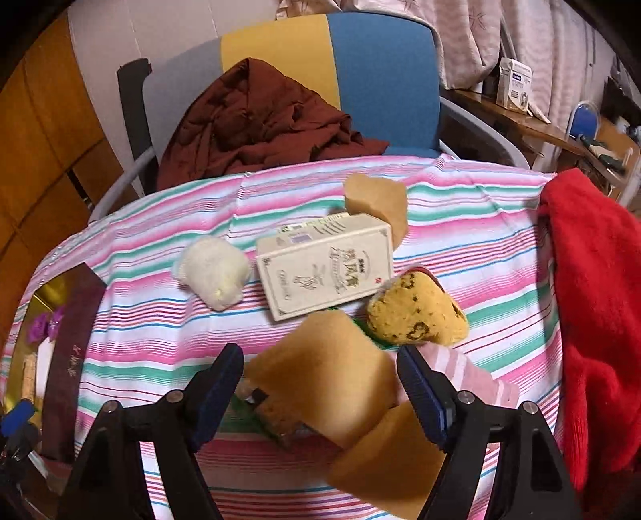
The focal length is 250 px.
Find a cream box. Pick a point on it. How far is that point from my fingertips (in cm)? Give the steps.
Where the fingertips would meet: pixel (320, 348), depth ≈ 12.9 cm
Cream box: pixel (325, 262), depth ≈ 16.9 cm
Forward = object depth − fingertip depth = 16.9 − 12.9 = 4.0 cm
Right of the fingertips ≈ 0.4 cm
Down from the fingertips ≈ -4.9 cm
Total distance = √(forward² + right² + down²) = √(4.0² + 0.4² + (-4.9)²) = 6.3 cm
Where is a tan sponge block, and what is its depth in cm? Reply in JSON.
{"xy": [379, 197], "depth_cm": 20.3}
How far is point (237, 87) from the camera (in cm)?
57.8
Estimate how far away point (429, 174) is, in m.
0.302
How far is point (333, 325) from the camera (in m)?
0.123
